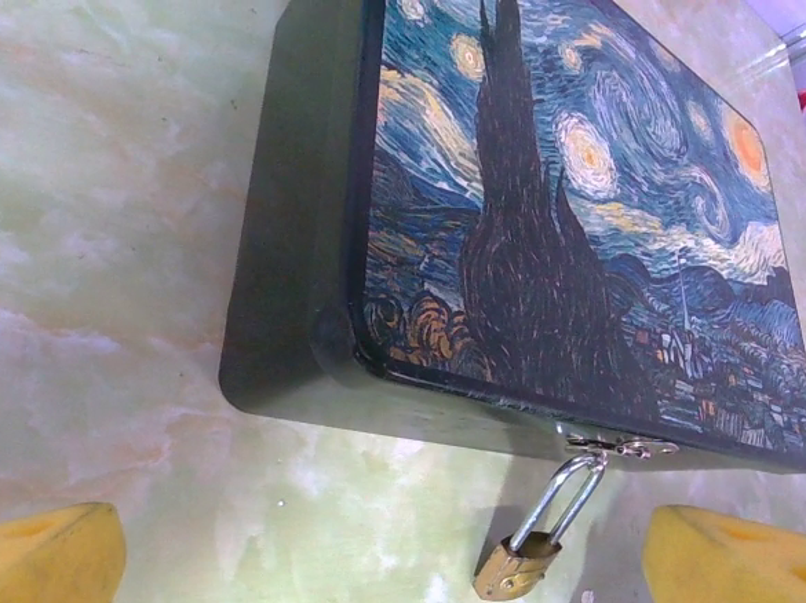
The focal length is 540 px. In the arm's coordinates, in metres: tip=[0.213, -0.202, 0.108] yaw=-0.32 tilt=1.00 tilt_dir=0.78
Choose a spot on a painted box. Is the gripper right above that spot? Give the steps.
Painted box: pixel (543, 226)
Going straight down, the gripper lands at: (208, 504)
Error right in the image ≈ 0.061 m
Error up in the image ≈ 0.078 m
Image right, in the arm's axes = (cos(yaw), sin(yaw)) = (cos(-0.32), sin(-0.32)) = (0.949, -0.315)
Image up, in the arm's axes = (-sin(yaw), cos(yaw)) = (0.315, 0.949)
Move = error right × image right + error up × image up = 0.061 × (0.949, -0.315) + 0.078 × (0.315, 0.949) = (0.082, 0.055) m
New position = tip + move = (0.213, -0.202) + (0.082, 0.055) = (0.295, -0.147) m
Distance to move = √(0.082² + 0.055²) = 0.099 m
Lined up (within 0.02 m)? 0.099 ≥ 0.02, so no
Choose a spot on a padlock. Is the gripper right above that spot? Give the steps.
Padlock: pixel (518, 563)
Going straight down, the gripper lands at: (208, 504)
Error right in the image ≈ 0.113 m
Error up in the image ≈ -0.019 m
Image right, in the arm's axes = (cos(yaw), sin(yaw)) = (cos(-0.32), sin(-0.32)) = (0.949, -0.315)
Image up, in the arm's axes = (-sin(yaw), cos(yaw)) = (0.315, 0.949)
Move = error right × image right + error up × image up = 0.113 × (0.949, -0.315) + (-0.019) × (0.315, 0.949) = (0.101, -0.054) m
New position = tip + move = (0.213, -0.202) + (0.101, -0.054) = (0.314, -0.256) m
Distance to move = √(0.101² + (-0.054)²) = 0.115 m
Lined up (within 0.02 m)? 0.115 ≥ 0.02, so no
